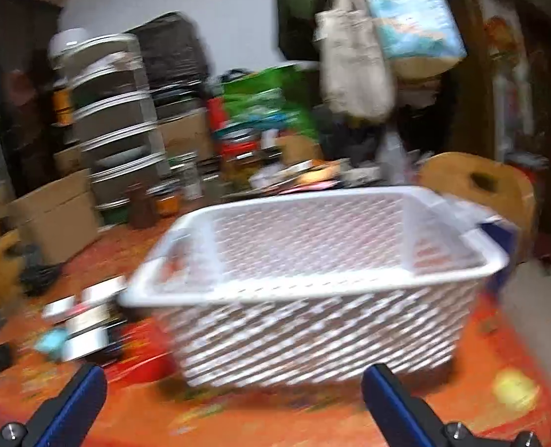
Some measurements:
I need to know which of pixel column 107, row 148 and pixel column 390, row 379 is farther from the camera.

pixel column 107, row 148

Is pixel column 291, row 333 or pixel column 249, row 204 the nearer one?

pixel column 291, row 333

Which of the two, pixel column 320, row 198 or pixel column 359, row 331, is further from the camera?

pixel column 320, row 198

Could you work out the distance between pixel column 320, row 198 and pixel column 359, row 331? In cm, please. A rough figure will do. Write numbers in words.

twenty centimetres

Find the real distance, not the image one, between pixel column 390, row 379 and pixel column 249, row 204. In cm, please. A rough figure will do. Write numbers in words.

thirty-one centimetres

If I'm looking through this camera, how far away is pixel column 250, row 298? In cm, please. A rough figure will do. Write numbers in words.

twenty centimetres

